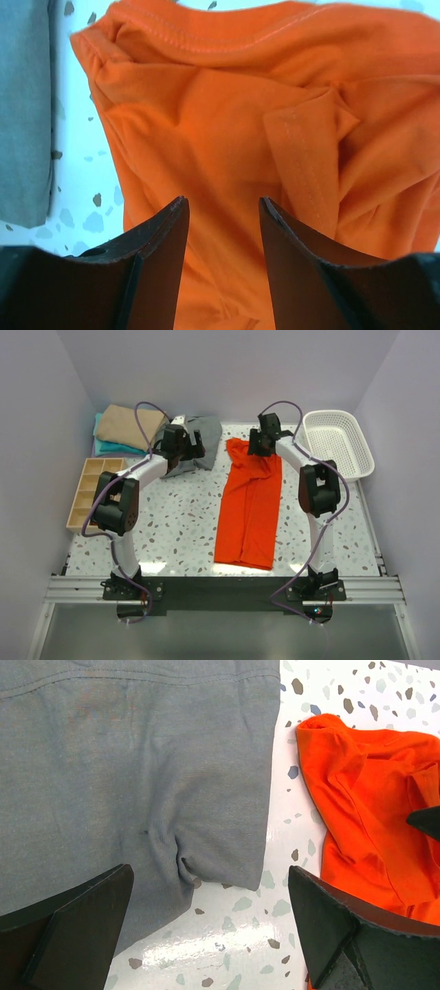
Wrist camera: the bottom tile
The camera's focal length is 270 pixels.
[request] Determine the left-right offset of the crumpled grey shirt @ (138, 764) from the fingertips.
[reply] It comes to 6.0cm to the left.
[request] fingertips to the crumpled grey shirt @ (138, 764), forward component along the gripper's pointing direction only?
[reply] About 10.0cm, forward only.
